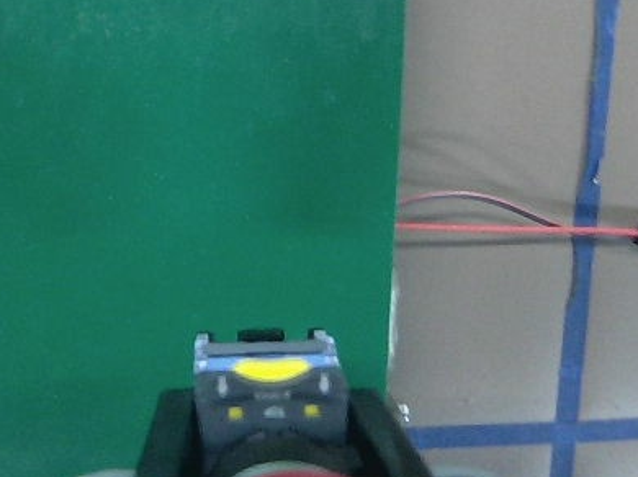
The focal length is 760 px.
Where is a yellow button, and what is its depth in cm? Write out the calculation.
Location: (265, 371)
Edges: (234, 370), (310, 370)
Size in pixels = 310 - 234 = 76 px
Actual size: about 1.5 cm
Depth = focal length * actual size / size in pixels = 760 * 1.5 / 76 = 15.0 cm
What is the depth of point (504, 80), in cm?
28.7
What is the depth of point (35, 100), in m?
0.205
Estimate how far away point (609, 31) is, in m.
0.286
